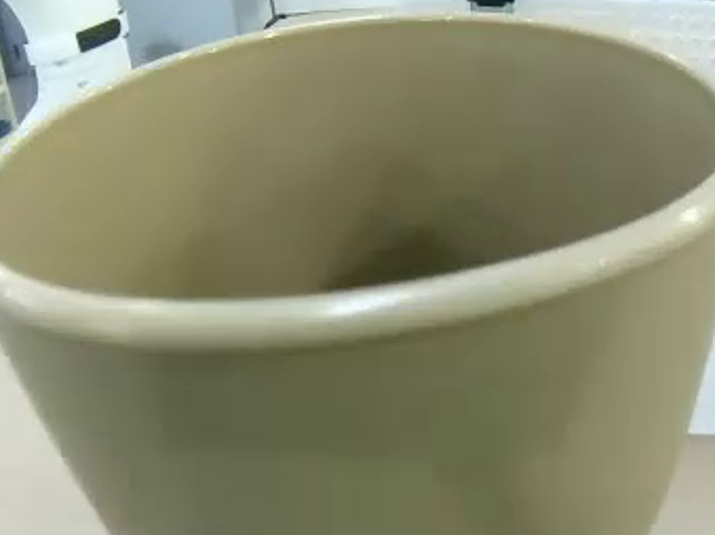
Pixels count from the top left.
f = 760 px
Q1. what depth is pixel [1, 411] at
A1. The camera depth at pixel [1, 411] is 1.0 ft.

Q2. Pixel [235, 22]: more than 6.5 ft from the lens or not? Write 1 for yes and 0 for no.
A2. 1

Q3. Give the depth of pixel [249, 3] relative to the camera.
A3. The distance from the camera to pixel [249, 3] comes out to 12.6 ft.

Q4. What distance separates pixel [690, 26] from the camera?
A4. The estimated depth of pixel [690, 26] from the camera is 1.3 ft.

Q5. What is the Euclidean distance between pixel [235, 22] and pixel [690, 26]?
A5. Measured in 3D, the distance from pixel [235, 22] to pixel [690, 26] is 11.8 ft.

